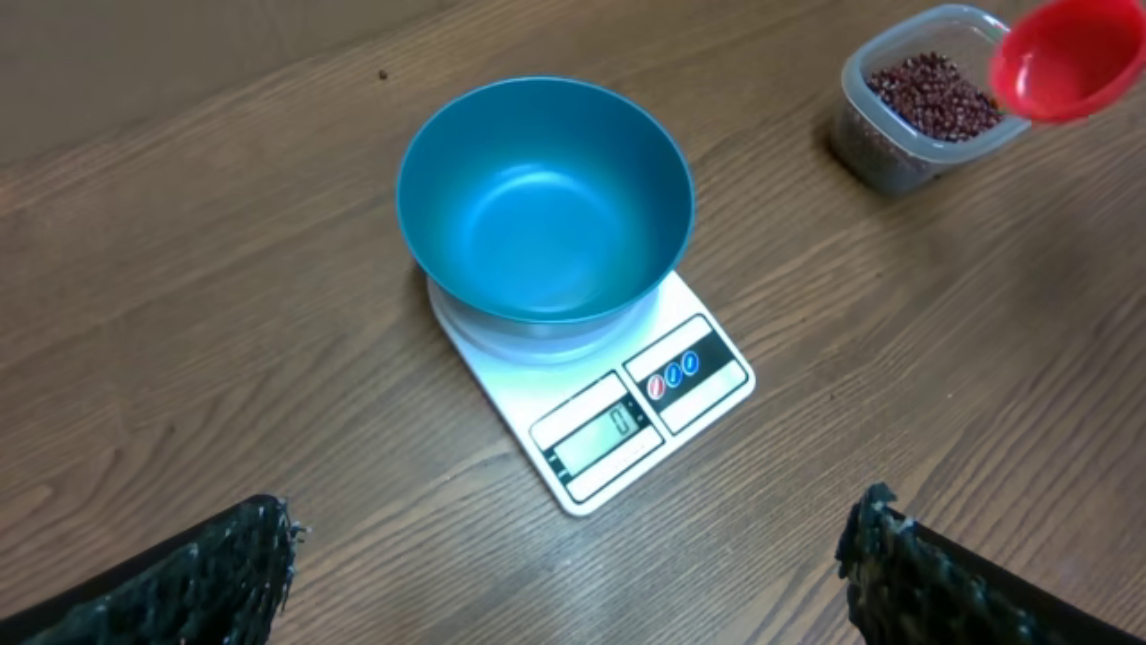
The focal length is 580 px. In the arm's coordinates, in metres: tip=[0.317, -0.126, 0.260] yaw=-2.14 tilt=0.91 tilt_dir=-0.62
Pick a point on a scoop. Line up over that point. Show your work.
Scoop: pixel (1068, 60)
Where the gripper would land: (540, 585)
Gap right in the picture ~ 0.272 m
Gap up in the picture ~ 0.255 m
Picture right, in the arm's axes = (cos(yaw), sin(yaw)) = (cos(-2.14), sin(-2.14)) = (-0.539, -0.842)
Picture up, in the arm's axes = (-sin(yaw), cos(yaw)) = (0.842, -0.539)
Move = gap right * picture right + gap up * picture up = 0.272 * (-0.539, -0.842) + 0.255 * (0.842, -0.539) = (0.068, -0.366) m
Target = tip + move = (0.317, -0.126) + (0.068, -0.366) = (0.385, -0.492) m
Distance to move = sqrt(0.068**2 + (-0.366)**2) = 0.372 m
Lined up before moving (within 0.02 m)? 0.372 >= 0.02, so no
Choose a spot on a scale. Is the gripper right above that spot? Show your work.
Scale: pixel (606, 395)
Where the gripper would land: (540, 585)
Gap right in the picture ~ 0.037 m
Gap up in the picture ~ 0.108 m
Picture right, in the arm's axes = (cos(yaw), sin(yaw)) = (cos(-2.14), sin(-2.14)) = (-0.539, -0.842)
Picture up, in the arm's axes = (-sin(yaw), cos(yaw)) = (0.842, -0.539)
Move = gap right * picture right + gap up * picture up = 0.037 * (-0.539, -0.842) + 0.108 * (0.842, -0.539) = (0.071, -0.089) m
Target = tip + move = (0.317, -0.126) + (0.071, -0.089) = (0.388, -0.215) m
Distance to move = sqrt(0.071**2 + (-0.089)**2) = 0.114 m
Lined up (within 0.02 m)? 0.114 >= 0.02, so no
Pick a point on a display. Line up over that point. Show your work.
Display: pixel (606, 430)
Where the gripper would land: (540, 585)
Gap right in the picture ~ 0.037 m
Gap up in the picture ~ 0.087 m
Picture right, in the arm's axes = (cos(yaw), sin(yaw)) = (cos(-2.14), sin(-2.14)) = (-0.539, -0.842)
Picture up, in the arm's axes = (-sin(yaw), cos(yaw)) = (0.842, -0.539)
Move = gap right * picture right + gap up * picture up = 0.037 * (-0.539, -0.842) + 0.087 * (0.842, -0.539) = (0.053, -0.078) m
Target = tip + move = (0.317, -0.126) + (0.053, -0.078) = (0.370, -0.204) m
Distance to move = sqrt(0.053**2 + (-0.078)**2) = 0.094 m
Lined up before moving (within 0.02 m)? 0.094 >= 0.02, so no
